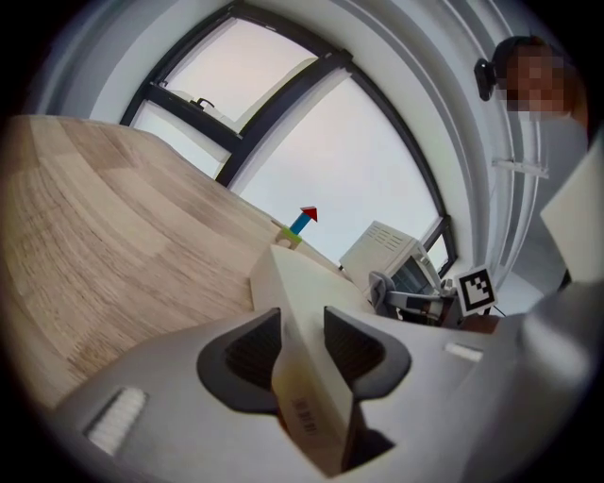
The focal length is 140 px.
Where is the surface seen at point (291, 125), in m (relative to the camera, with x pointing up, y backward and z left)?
(0.655, -0.678, 0.078)

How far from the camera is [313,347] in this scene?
103 mm

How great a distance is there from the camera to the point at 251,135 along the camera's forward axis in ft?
1.91

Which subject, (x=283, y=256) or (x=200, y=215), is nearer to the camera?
(x=283, y=256)

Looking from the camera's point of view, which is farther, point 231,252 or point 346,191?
point 346,191

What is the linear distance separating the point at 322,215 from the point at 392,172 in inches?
24.57

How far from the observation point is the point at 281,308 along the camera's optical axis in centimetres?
11.9

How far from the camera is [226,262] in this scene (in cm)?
18.1

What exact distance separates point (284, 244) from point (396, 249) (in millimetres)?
353

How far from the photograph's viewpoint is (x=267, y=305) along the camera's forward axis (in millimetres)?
140

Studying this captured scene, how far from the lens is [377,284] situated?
0.23 m

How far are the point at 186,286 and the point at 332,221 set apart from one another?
90.6 centimetres

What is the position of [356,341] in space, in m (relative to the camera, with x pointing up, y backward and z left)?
(-0.062, -0.074, -0.032)

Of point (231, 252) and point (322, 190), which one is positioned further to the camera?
point (322, 190)

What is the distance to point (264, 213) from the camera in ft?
1.72

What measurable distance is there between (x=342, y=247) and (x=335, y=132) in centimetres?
78.1

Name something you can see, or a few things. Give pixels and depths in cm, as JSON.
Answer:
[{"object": "board", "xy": [308, 311], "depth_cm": 12.8}]

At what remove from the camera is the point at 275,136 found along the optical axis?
68.8 cm
